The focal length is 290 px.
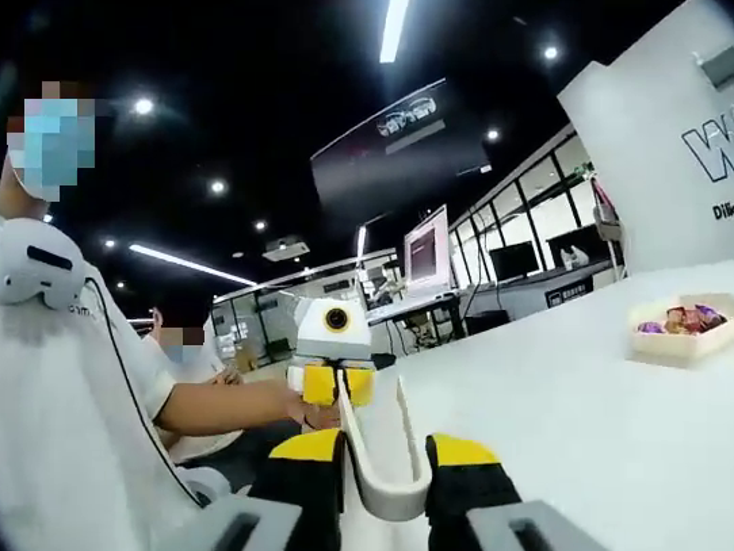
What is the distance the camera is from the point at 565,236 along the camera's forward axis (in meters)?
2.808

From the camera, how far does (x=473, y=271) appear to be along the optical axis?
5.450 metres

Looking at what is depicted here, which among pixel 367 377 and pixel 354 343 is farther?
pixel 354 343

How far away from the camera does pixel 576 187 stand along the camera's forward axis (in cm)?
279.4

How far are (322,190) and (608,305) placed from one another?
3.245ft

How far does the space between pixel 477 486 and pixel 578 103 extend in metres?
3.186

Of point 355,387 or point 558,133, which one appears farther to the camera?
point 558,133

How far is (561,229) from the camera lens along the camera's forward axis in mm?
3239

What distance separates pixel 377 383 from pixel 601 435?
1.386ft

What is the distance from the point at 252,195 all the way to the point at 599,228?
3.940m

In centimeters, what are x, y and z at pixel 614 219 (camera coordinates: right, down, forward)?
(214.2, -56.4, 177.4)

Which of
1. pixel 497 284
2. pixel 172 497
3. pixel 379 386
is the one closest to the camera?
pixel 172 497

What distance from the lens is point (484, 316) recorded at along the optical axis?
8.036ft

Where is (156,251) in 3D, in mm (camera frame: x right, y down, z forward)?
(-3336, -481, 3620)

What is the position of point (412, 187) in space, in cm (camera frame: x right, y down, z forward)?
(13.3, -26.5, 81.8)

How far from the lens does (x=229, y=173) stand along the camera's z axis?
2.877 m

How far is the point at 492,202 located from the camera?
4754mm

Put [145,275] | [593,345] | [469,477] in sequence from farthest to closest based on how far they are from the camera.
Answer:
[145,275] → [593,345] → [469,477]

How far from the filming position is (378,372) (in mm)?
597

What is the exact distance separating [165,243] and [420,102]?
447.9 centimetres

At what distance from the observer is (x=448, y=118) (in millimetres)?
720

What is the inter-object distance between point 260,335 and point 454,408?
5613 millimetres

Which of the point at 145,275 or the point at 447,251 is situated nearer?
the point at 447,251
